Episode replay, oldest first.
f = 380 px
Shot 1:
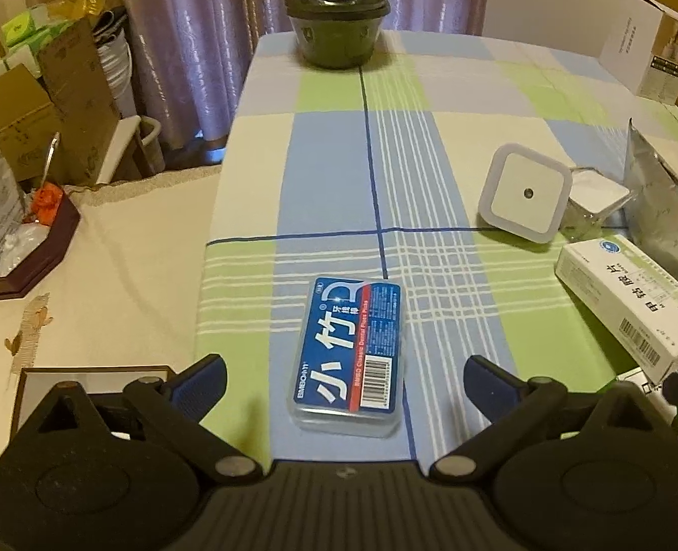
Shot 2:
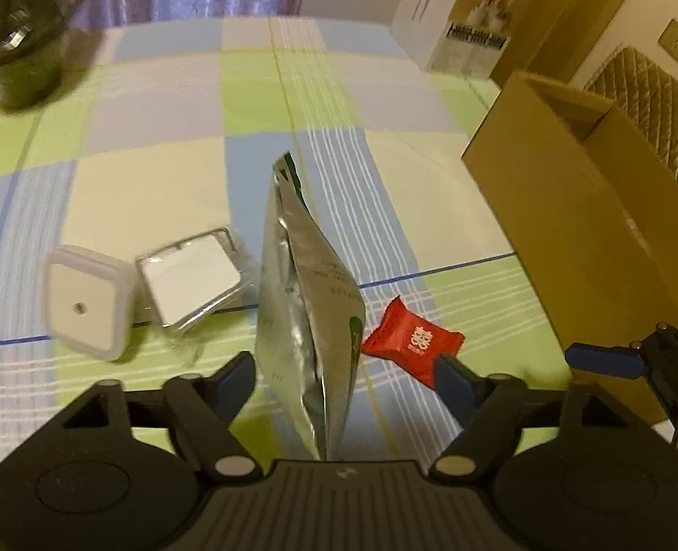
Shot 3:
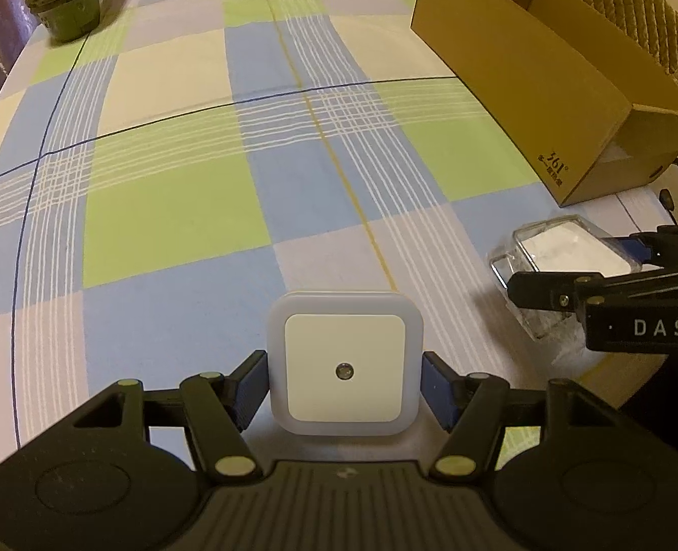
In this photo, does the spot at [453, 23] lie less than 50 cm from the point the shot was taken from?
Yes.
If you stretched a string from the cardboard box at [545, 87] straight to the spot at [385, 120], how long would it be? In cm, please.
15.8 cm.
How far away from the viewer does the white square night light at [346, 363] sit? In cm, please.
14.7 cm.
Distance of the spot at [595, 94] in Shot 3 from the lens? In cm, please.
22.3 cm.
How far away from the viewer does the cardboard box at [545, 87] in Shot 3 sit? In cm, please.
27.4 cm.
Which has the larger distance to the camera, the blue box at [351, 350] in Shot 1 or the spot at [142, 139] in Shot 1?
The spot at [142, 139] in Shot 1.
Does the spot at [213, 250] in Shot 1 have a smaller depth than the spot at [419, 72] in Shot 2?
Yes.
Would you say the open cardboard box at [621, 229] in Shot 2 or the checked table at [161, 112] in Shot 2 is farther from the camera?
The checked table.
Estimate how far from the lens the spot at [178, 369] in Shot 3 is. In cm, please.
21.5 cm.
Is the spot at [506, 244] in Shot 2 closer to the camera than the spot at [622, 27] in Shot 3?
Yes.
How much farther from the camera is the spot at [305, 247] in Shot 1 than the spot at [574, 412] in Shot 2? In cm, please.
19.6 cm.
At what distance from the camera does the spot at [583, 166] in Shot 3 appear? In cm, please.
26.6 cm.
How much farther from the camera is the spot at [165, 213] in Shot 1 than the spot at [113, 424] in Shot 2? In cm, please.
60.1 cm.
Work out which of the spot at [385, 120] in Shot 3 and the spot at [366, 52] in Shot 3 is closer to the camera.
The spot at [385, 120] in Shot 3.
